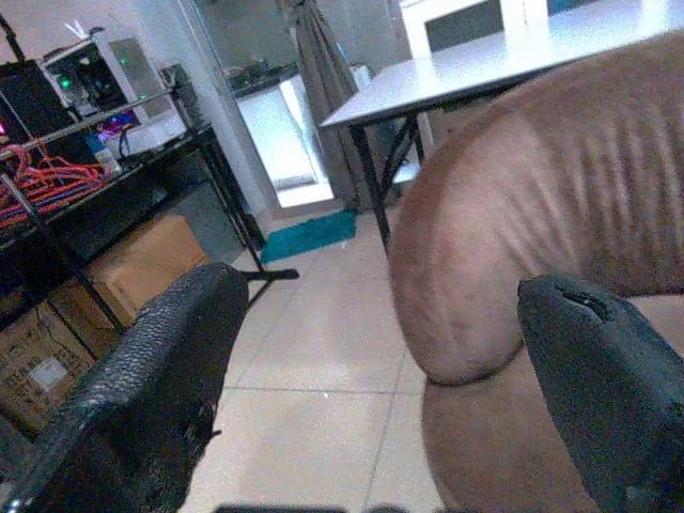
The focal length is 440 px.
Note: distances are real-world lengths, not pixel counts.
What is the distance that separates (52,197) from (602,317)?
1.490 m

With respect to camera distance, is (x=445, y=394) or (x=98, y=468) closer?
(x=98, y=468)

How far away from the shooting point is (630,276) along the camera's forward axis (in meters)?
0.716

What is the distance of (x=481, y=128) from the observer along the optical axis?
73.3cm

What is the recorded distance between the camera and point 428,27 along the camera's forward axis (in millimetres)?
1429

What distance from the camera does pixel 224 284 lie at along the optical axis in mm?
92

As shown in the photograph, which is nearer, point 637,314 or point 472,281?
point 637,314

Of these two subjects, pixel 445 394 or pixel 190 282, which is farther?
pixel 445 394

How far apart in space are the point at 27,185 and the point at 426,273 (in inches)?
47.29

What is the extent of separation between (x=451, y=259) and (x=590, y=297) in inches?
22.15

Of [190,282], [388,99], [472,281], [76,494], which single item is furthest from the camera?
[388,99]

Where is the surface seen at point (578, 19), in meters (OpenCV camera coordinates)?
(0.603, -0.618, 1.129)

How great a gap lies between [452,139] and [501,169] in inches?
4.08

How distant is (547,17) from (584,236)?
950 mm

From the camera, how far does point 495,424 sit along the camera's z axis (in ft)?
1.972

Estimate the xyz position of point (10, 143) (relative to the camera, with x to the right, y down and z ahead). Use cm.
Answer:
(-98.4, -32.7, 125.2)

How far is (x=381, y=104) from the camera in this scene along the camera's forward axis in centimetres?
101.0

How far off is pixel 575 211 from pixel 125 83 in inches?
63.42

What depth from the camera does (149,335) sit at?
67mm

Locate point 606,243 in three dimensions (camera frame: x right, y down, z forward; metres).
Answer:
(0.421, -0.021, 0.705)

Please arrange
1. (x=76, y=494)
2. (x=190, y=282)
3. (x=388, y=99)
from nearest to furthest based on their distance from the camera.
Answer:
(x=76, y=494)
(x=190, y=282)
(x=388, y=99)

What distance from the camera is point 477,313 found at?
0.648m

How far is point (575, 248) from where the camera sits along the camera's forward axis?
718 millimetres
